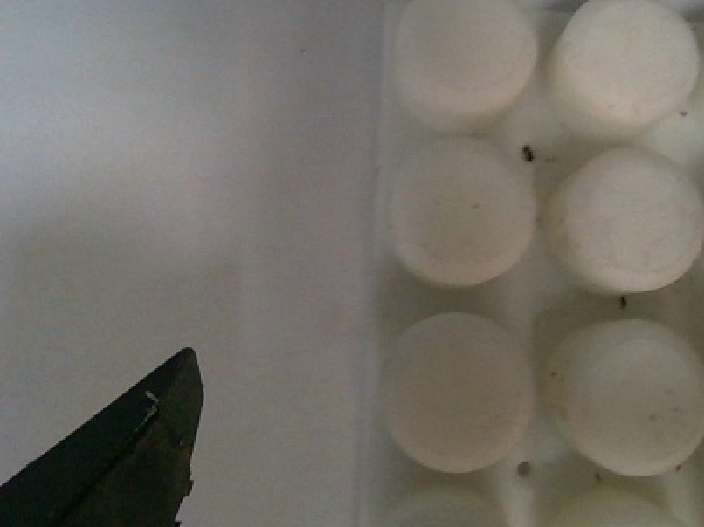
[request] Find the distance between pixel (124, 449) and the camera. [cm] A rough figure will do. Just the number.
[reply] 8
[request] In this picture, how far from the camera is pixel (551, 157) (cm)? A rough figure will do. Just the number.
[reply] 14
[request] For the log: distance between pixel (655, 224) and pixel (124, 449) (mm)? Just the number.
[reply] 92
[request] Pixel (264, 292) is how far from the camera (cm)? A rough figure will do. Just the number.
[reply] 15
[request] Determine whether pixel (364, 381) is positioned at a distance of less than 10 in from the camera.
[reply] Yep.
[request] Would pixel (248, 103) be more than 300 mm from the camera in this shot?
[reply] Nope.
